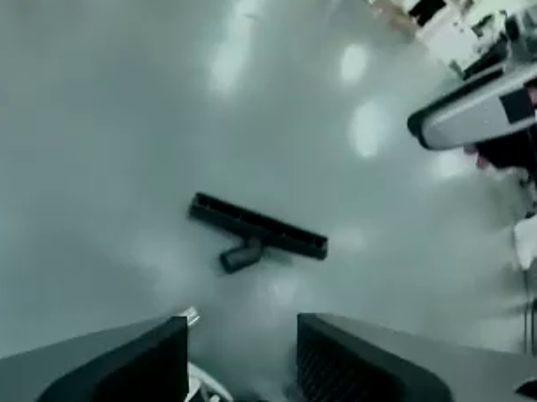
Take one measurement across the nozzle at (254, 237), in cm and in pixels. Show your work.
Physical span ~ 10.1 cm
Edges: (244, 267), (263, 215)
Span in the image = sqrt((263 - 244)**2 + (267 - 215)**2) = 55 px
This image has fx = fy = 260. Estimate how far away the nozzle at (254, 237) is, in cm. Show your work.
Depth = focal length * physical span / span in the image = 260 * 10.1 / 55 = 47.7 cm
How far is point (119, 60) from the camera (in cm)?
54.8
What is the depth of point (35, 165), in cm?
39.1
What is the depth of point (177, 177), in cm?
49.0
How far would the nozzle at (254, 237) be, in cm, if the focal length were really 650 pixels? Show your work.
Depth = focal length * physical span / span in the image = 650 * 10.1 / 55 = 119.4 cm
